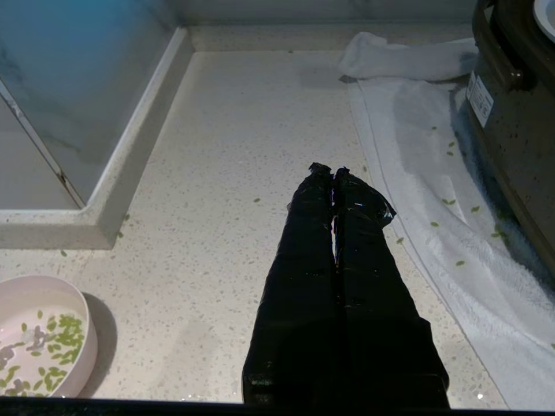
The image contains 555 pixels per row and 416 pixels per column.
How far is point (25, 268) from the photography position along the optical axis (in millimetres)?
378

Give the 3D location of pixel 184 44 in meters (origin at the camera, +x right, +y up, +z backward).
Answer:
(-0.148, 0.262, -0.612)

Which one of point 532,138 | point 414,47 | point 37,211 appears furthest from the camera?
point 414,47

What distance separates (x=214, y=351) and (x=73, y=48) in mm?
301

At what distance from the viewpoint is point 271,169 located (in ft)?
1.490

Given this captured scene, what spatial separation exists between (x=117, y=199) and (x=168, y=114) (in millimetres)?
183

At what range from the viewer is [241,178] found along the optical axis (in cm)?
44.5

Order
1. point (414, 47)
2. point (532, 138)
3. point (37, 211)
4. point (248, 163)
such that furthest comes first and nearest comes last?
1. point (414, 47)
2. point (248, 163)
3. point (37, 211)
4. point (532, 138)

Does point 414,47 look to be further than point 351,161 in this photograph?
Yes

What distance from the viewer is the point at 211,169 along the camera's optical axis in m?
0.458

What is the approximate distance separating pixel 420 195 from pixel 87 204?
0.345 meters

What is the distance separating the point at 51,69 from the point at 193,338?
25.7cm

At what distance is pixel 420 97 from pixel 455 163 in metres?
0.135

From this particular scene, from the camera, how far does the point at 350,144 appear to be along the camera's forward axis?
0.475 meters

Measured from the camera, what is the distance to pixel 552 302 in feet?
1.027

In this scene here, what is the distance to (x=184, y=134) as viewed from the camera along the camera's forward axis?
50.6 centimetres

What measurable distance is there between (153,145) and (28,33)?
20.4 cm

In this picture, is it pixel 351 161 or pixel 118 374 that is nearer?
pixel 118 374

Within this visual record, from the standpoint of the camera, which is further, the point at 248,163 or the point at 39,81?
the point at 248,163

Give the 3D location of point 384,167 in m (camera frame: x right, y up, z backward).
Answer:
(0.129, 0.048, -0.443)

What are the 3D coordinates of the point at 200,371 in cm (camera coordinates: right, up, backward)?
(-6.1, -13.2, -30.3)

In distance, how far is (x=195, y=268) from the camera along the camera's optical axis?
36.7 cm

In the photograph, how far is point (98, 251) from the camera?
1.272 feet
